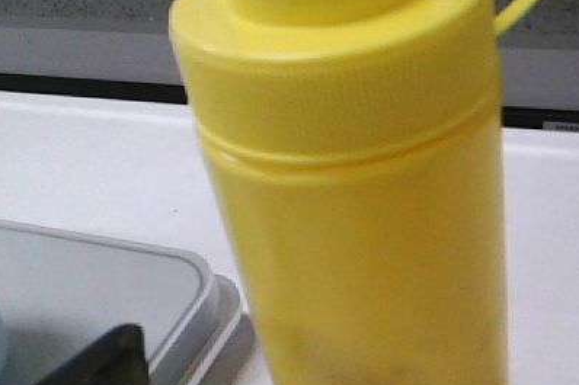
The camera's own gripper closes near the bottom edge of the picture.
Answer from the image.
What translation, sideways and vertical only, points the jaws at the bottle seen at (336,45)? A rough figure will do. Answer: left by 0 inches / up by 2 inches
